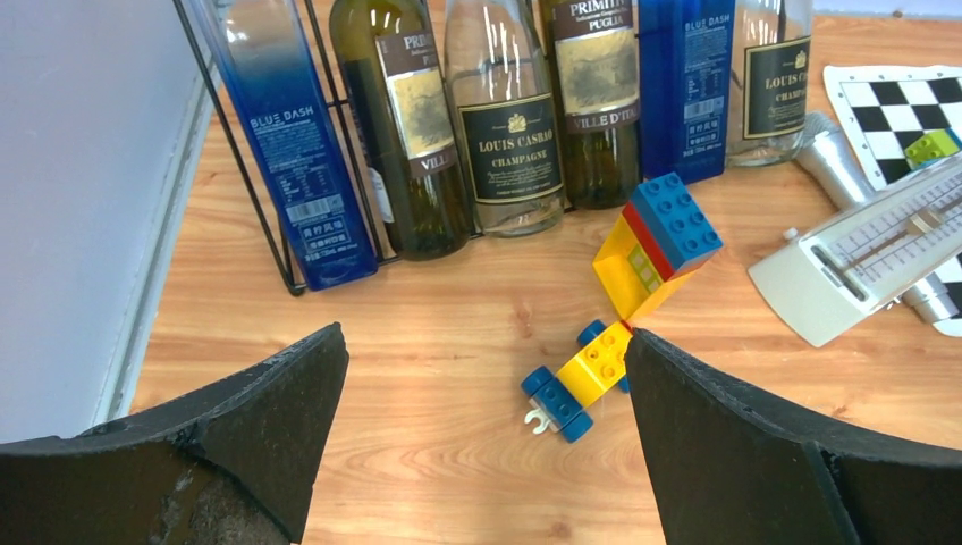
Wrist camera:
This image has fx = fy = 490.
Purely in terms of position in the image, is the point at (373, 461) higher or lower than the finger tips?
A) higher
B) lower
B
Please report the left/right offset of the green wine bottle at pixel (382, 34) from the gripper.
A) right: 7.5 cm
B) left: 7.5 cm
B
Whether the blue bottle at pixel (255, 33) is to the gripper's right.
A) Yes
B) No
B
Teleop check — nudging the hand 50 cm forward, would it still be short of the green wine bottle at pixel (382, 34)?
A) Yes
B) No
B
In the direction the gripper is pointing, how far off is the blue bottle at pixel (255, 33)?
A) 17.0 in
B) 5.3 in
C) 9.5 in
C
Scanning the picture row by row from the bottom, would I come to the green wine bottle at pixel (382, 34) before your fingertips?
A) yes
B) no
B
